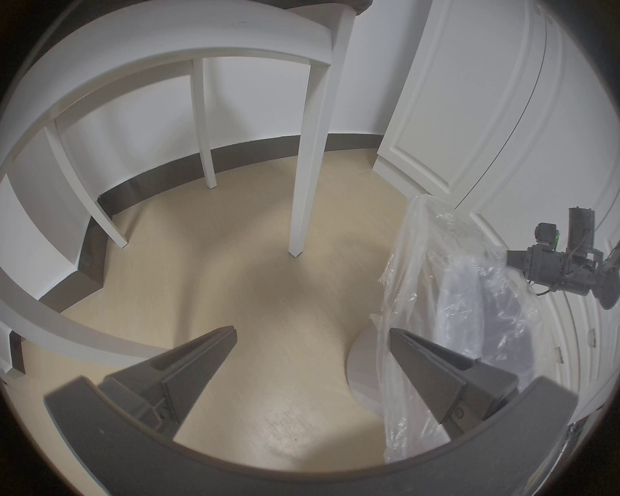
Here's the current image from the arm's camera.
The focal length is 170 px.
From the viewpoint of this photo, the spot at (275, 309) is 12.4 in away.
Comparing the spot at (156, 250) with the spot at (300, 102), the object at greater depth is the spot at (300, 102).
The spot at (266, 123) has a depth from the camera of 19.9 in.
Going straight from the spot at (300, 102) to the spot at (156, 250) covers 26.7 in.
